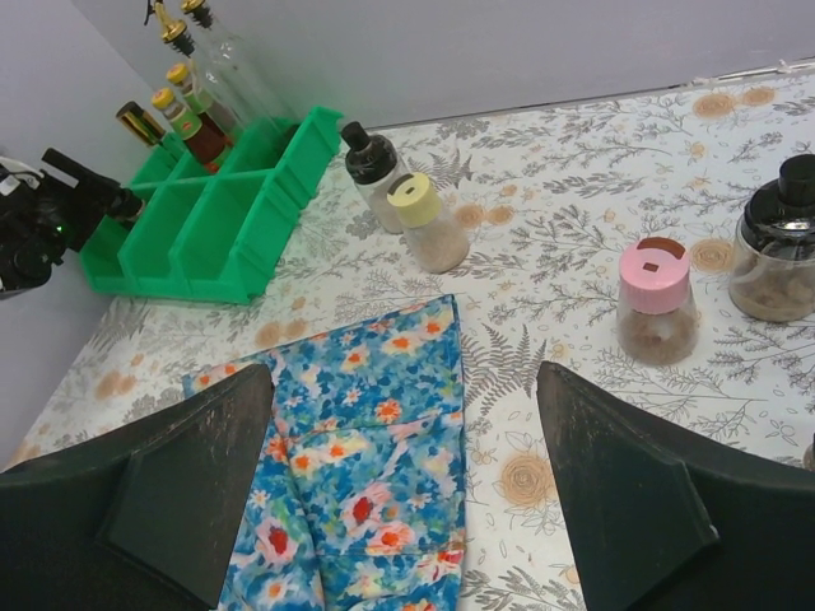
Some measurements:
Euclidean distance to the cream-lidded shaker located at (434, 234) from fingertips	15 inches
